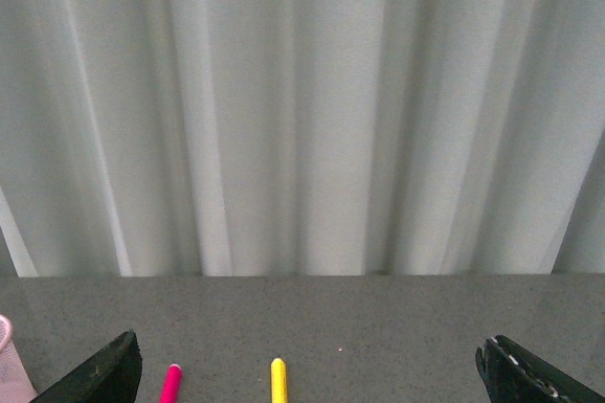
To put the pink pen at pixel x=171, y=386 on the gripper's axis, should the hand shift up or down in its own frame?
It's down.
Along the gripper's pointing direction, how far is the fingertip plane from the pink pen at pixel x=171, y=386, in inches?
9.2 inches from the fingertips.
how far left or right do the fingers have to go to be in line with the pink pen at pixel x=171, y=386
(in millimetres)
My estimate is 114 millimetres left.
